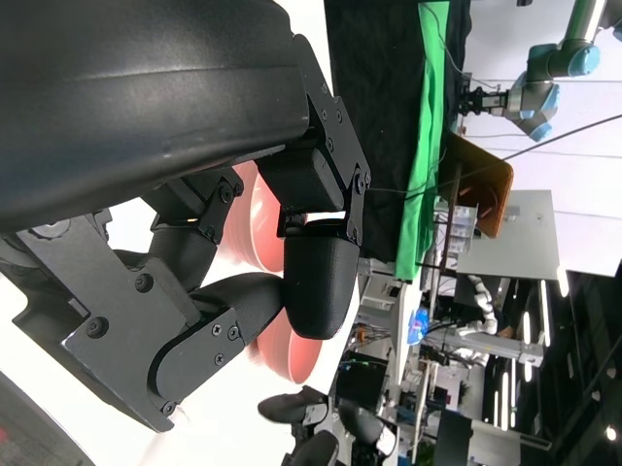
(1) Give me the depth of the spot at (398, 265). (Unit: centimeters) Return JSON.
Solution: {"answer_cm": 118.7}
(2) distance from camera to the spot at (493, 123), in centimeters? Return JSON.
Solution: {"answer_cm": 175.5}
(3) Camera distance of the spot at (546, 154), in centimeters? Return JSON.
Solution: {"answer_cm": 196.7}
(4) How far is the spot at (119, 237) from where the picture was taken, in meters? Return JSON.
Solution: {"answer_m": 0.256}
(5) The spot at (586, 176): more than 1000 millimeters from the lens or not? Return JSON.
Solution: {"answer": true}
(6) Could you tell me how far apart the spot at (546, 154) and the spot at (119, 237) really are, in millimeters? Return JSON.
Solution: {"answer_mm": 2197}
